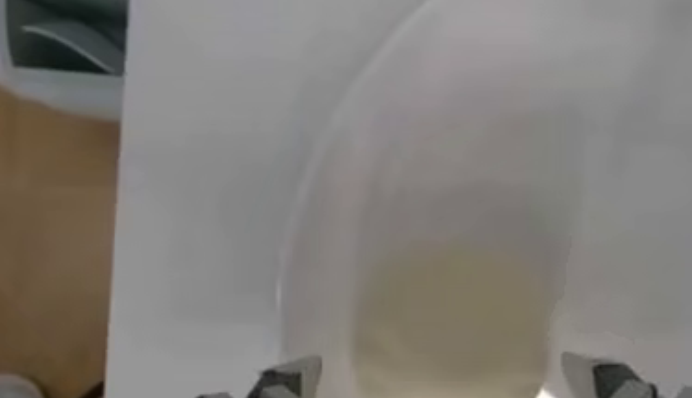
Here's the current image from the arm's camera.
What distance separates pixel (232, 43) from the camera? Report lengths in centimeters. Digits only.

26.7

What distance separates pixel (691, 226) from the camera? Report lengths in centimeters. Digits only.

22.9

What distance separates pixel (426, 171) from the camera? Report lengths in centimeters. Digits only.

24.2

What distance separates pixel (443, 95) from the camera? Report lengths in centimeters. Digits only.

23.5

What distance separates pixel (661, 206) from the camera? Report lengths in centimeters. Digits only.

23.1

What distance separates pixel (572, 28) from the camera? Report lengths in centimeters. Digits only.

22.6

